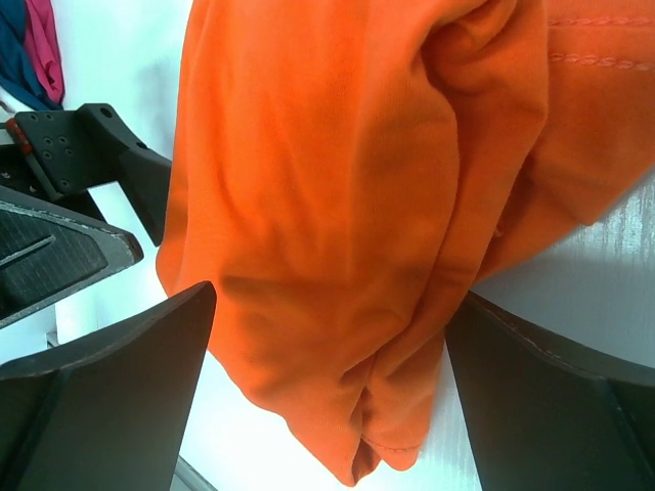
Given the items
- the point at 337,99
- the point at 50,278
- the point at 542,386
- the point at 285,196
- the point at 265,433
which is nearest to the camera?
the point at 542,386

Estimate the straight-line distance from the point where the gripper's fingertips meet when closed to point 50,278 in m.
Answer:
0.128

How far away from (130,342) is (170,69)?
0.281m

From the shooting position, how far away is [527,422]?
0.086m

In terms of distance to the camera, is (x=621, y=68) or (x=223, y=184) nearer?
(x=621, y=68)

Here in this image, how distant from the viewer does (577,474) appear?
0.072m

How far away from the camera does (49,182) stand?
0.232 m

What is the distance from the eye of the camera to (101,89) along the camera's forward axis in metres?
0.399

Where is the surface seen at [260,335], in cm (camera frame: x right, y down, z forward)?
(-2.5, 3.0, 14.7)

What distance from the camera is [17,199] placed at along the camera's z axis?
0.175 m

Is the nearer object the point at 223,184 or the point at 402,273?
the point at 402,273

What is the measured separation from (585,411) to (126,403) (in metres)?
0.090

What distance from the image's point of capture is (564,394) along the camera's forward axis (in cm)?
7.3

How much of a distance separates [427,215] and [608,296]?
0.059 meters

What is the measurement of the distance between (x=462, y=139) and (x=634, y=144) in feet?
0.136

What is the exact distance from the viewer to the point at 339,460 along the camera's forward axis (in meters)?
0.154

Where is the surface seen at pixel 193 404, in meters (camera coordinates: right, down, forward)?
(-0.107, 0.120, 0.320)

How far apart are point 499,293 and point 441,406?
5.5 centimetres

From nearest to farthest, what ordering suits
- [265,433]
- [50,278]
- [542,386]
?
1. [542,386]
2. [50,278]
3. [265,433]

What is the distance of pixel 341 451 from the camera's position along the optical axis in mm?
152

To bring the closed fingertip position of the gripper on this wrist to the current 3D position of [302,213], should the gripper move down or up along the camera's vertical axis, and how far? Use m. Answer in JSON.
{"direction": "up", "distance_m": 0.031}

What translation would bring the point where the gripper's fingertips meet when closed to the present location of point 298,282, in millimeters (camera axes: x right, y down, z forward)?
(-9, -8, -9)

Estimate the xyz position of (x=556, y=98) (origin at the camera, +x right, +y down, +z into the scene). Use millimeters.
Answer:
(58, -39, 100)

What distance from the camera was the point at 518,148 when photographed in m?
0.104

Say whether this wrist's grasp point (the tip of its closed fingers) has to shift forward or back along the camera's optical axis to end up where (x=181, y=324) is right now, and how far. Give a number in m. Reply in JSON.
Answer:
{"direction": "back", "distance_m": 0.031}

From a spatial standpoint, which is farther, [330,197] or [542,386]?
[330,197]

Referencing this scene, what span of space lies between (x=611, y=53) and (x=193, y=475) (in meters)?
0.374
